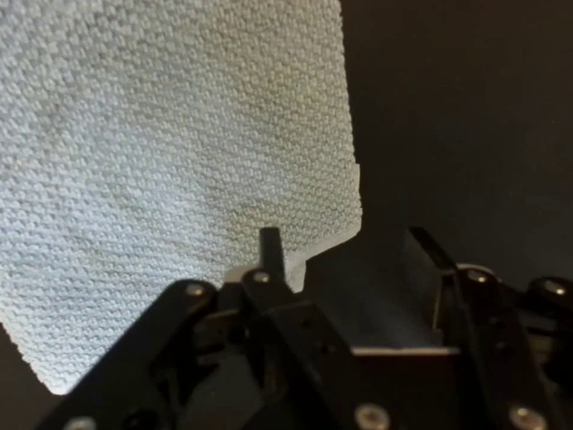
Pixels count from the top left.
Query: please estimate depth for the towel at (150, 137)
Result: 18.0 centimetres
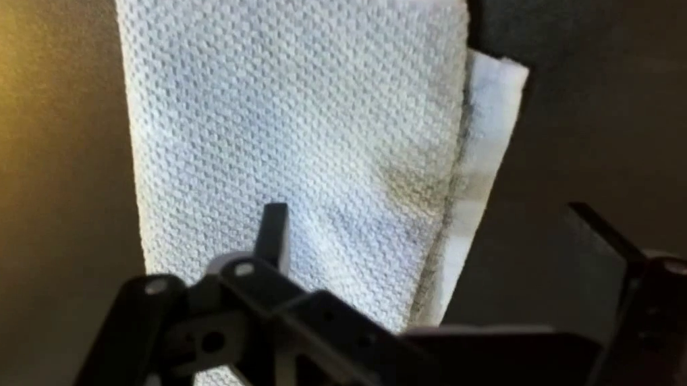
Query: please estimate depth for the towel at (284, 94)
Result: 20.9 centimetres
